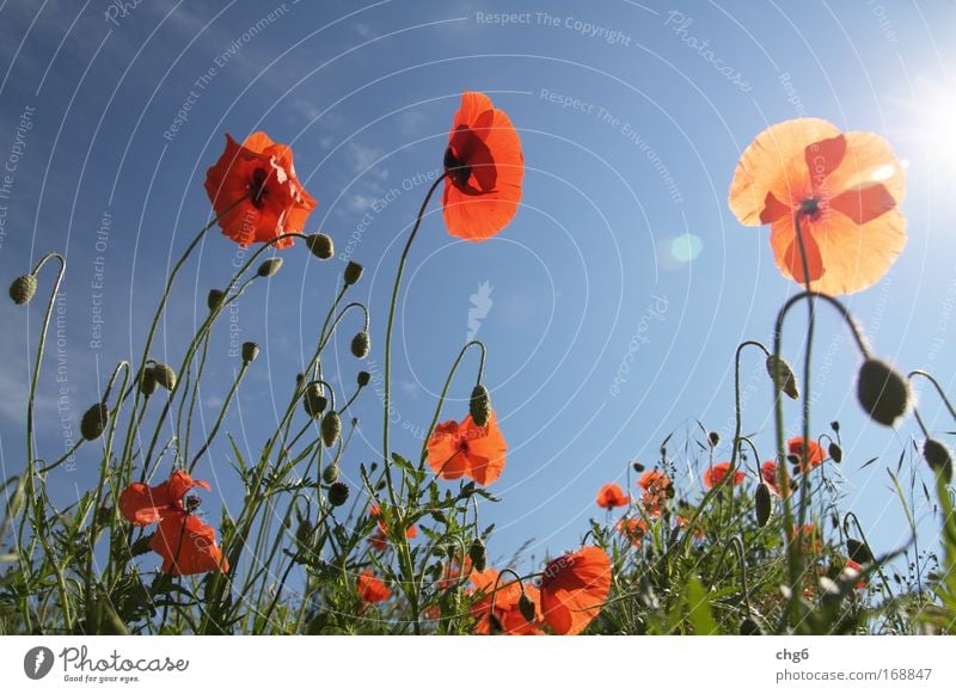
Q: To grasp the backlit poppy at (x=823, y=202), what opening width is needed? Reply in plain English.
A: Best guess: 0.068 metres.
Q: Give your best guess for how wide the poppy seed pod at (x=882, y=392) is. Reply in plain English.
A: About 0.014 metres, judging by the image.
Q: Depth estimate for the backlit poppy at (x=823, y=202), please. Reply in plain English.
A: 0.330 metres.
